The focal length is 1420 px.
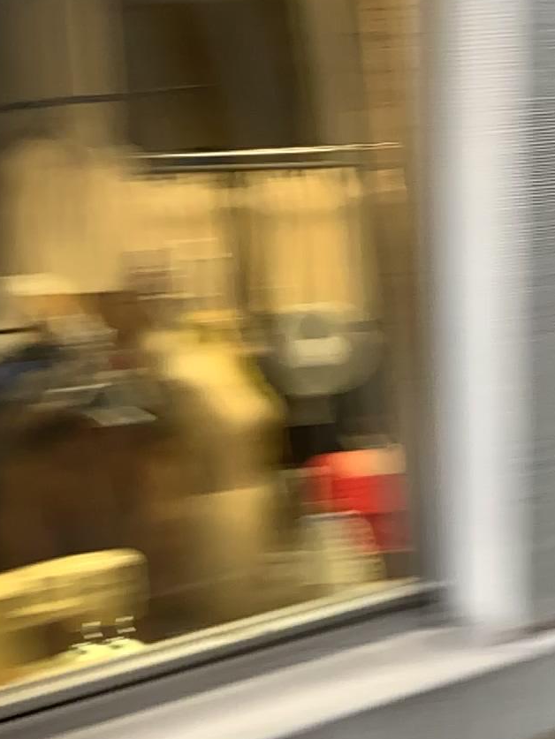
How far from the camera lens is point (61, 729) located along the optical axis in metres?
1.70

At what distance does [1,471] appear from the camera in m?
3.69

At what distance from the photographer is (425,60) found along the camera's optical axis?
1.78 metres

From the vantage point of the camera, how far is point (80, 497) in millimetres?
3676

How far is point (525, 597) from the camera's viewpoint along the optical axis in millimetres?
2006

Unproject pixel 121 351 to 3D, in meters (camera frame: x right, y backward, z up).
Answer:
(-0.44, -4.06, 0.05)

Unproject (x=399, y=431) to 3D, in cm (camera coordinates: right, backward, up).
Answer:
(16, -188, -8)

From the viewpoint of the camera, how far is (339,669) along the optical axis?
188 centimetres

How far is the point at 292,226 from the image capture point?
2.05 metres

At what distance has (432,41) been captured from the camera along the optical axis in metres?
1.78

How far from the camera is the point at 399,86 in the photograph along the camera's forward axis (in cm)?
179
